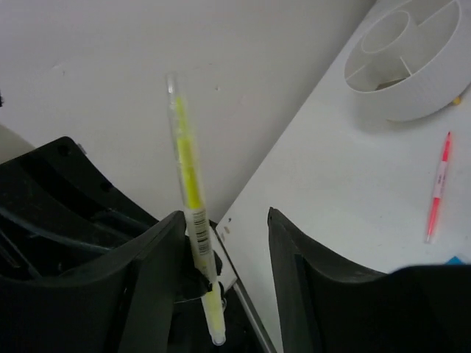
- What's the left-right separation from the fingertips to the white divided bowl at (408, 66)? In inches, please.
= right: 9
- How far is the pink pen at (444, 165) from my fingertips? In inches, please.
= 13
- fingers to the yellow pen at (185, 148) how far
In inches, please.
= 2
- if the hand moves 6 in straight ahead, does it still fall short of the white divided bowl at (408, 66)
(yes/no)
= yes
